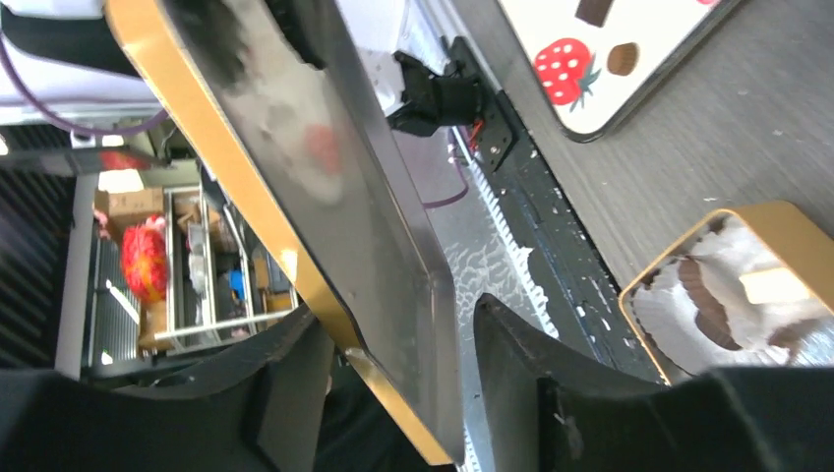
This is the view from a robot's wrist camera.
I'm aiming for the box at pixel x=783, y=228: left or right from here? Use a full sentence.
Measured against the claw, the box at pixel x=783, y=228 lies right.
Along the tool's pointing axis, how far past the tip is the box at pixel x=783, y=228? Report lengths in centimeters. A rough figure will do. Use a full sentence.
Ignoring sideways offset, the box at pixel x=783, y=228 is ahead of the fingertips along the gripper's axis by 7 cm.
